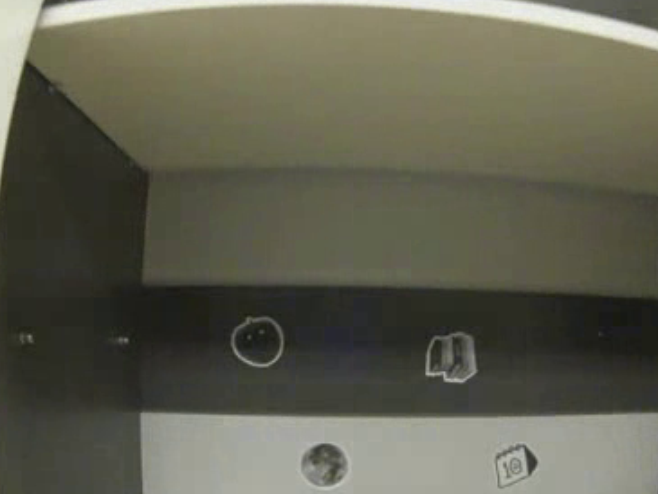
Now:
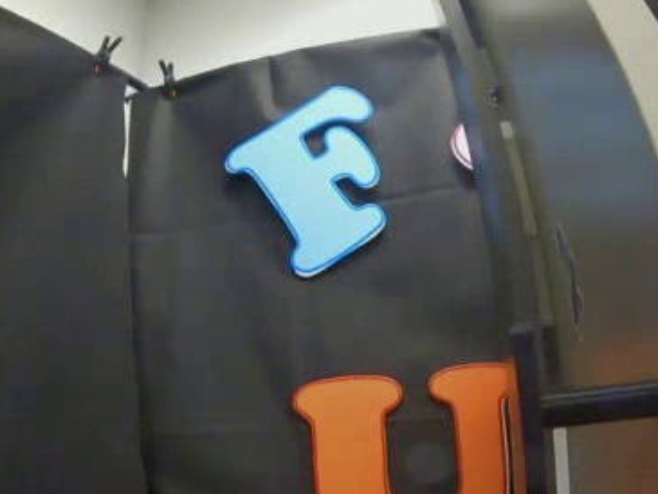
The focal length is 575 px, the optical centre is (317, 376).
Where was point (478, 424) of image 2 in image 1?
hidden
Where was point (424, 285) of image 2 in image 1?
hidden
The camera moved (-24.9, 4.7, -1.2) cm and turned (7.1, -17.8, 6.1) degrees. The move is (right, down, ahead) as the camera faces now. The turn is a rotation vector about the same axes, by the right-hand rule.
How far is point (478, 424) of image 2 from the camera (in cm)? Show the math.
Match in image 1: hidden, so can't triangulate
Depth by eye ≈ 79.2 cm
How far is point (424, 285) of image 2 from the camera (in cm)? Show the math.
Match in image 1: hidden, so can't triangulate
Depth by eye ≈ 85.1 cm
